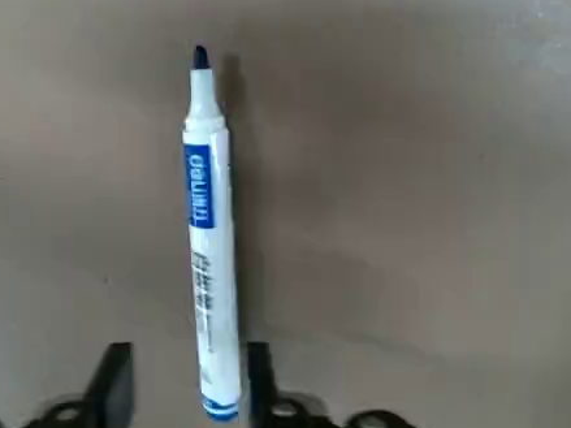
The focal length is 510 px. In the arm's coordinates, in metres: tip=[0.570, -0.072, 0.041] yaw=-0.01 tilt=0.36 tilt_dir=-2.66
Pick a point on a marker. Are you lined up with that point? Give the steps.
Marker: pixel (210, 223)
Going straight down, the gripper lands at: (213, 327)
Error right in the picture: about 0.000 m
Error up in the picture: about 0.039 m
Picture right, in the arm's axes = (cos(yaw), sin(yaw)) = (cos(-0.01), sin(-0.01)) = (1.000, -0.010)
Picture up, in the arm's axes = (-sin(yaw), cos(yaw)) = (0.010, 1.000)
Move = error right * picture right + error up * picture up = 0.000 * (1.000, -0.010) + 0.039 * (0.010, 1.000) = (0.000, 0.039) m
Target = tip + move = (0.570, -0.072) + (0.000, 0.039) = (0.570, -0.033) m
Distance to move = sqrt(0.000^2 + 0.039^2) = 0.039 m
Lined up (within 0.02 m)? 0.039 >= 0.02, so no
